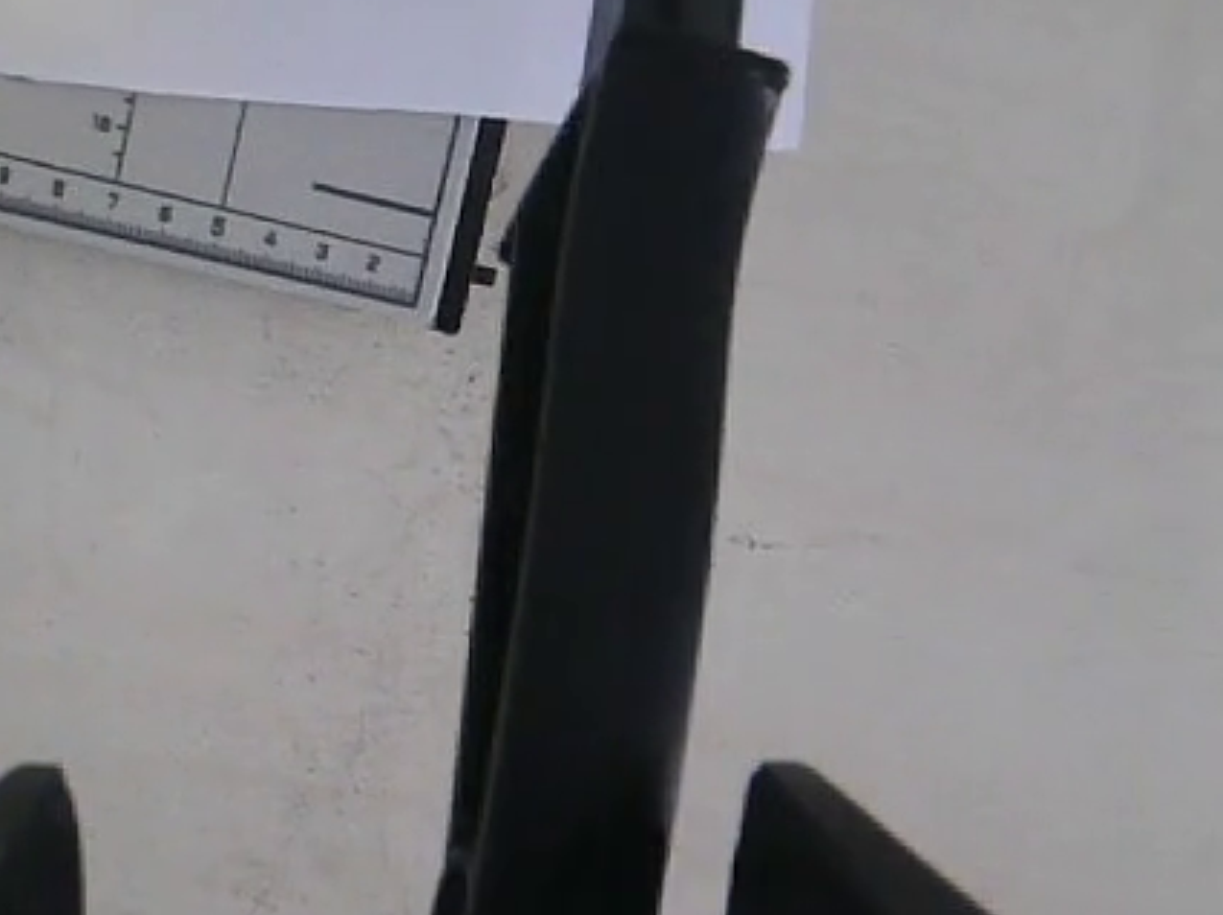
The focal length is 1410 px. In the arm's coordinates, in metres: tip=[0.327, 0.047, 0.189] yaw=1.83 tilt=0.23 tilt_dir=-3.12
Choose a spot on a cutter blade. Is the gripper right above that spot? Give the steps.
Cutter blade: pixel (611, 522)
Going straight down, the gripper lands at: (352, 516)
Error right in the picture ≈ 0.020 m
Error up in the picture ≈ 0.027 m
Picture right, in the arm's axes = (cos(yaw), sin(yaw)) = (cos(1.83), sin(1.83)) = (-0.256, 0.967)
Picture up, in the arm's axes = (-sin(yaw), cos(yaw)) = (-0.967, -0.256)
Move = error right × picture right + error up × picture up = 0.020 × (-0.256, 0.967) + 0.027 × (-0.967, -0.256) = (-0.031, 0.012) m
Target = tip + move = (0.327, 0.047) + (-0.031, 0.012) = (0.296, 0.059) m
Distance to move = √((-0.031)² + 0.012²) = 0.033 m
Lined up (within 0.02 m)? 0.033 ≥ 0.02, so no
